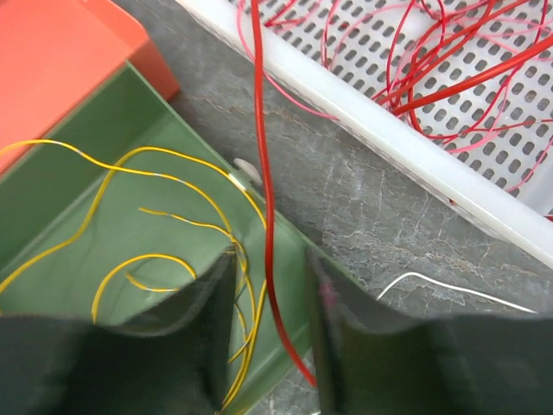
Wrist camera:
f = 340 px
Measured at the fingertips, my distance to the white basket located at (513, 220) is 3.6 in.
From the end effector fingertips to the orange tray located at (62, 47) it is 10.1 in.
With the gripper as reference, the green tray located at (48, 189) sits to the left.
From the viewpoint of this photo, the green tray located at (48, 189) is 8.5 in away.
